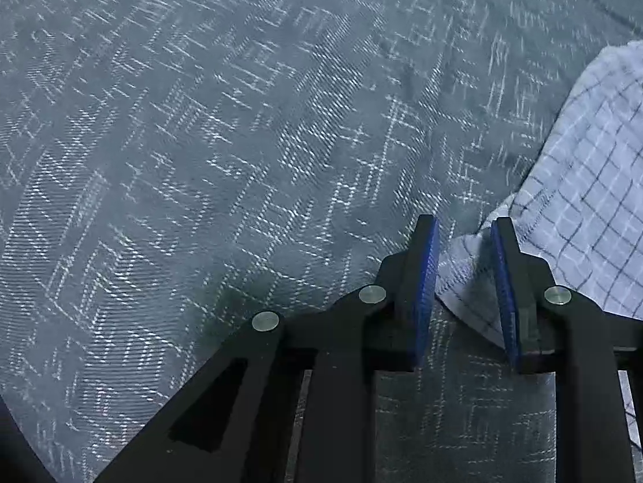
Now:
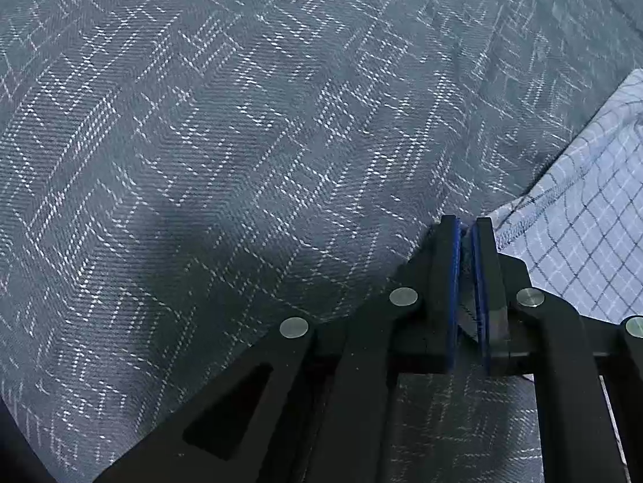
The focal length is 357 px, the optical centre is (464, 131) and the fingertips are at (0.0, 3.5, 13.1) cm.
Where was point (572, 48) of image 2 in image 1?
[534, 45]
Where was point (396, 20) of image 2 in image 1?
[344, 55]
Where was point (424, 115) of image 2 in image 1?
[380, 140]
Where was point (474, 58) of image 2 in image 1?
[427, 75]
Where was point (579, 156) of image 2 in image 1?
[559, 150]
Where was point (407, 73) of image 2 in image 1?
[359, 103]
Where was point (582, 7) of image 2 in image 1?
[541, 1]
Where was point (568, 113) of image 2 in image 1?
[536, 110]
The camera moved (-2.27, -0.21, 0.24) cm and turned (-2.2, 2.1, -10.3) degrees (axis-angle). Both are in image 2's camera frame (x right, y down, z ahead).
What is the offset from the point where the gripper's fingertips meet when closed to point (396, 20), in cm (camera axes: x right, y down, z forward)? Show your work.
Match in image 1: (344, 55)
Lens distortion: small
Without the rotation = (344, 55) rotated by (2.2, -2.1, 10.3) degrees = (345, 18)
Parallax in x = 345 − 396 = -51 px
Pixels from centre = 345 − 464 = -119 px
Depth = (focal length × move right − pixels from centre × move ahead) ÷ parallax = (357 × (-2.27) − (-119) × 0.24) ÷ (-51) = (-810.39 − (-28.56)) ÷ (-51) = -781.83 ÷ (-51) = 15.3 cm
Right of the camera ≈ -3.0 cm
Down from the camera ≈ -5.0 cm
Offset = (right, down, depth) − fingertips = (-3.0, -5.0, 15.3) − (0.0, 3.5, 13.1) = (-3.0, -8.5, 2.2) cm
Is that point where the fingertips would close? no
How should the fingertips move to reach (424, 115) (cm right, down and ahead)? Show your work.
Match in image 1: (380, 140)
Lens distortion: small
Without the rotation = (380, 140) rotated by (2.2, -2.1, 10.3) degrees = (367, 110)
Parallax in x = 367 − 424 = -57 px
Pixels from centre = 367 − 464 = -97 px
Depth = (focal length × move right − pixels from centre × move ahead) ÷ parallax = (357 × (-2.27) − (-97) × 0.24) ÷ (-57) = (-810.39 − (-23.28)) ÷ (-57) = -787.11 ÷ (-57) = 13.8 cm
Right of the camera = (x − centre x) × depth ÷ focal length = (424 − 464) × 13.8 ÷ 357 = -1.5 cm
Down from the camera = (y − centre y) × depth ÷ focal length = (115 − 131) × 13.8 ÷ 357 = -0.6 cm
Offset = (right, down, depth) − fingertips = (-1.5, -0.6, 13.8) − (0.0, 3.5, 13.1) = (-1.5, -4.1, 0.7) cm
Is that point where the fingertips would close? no
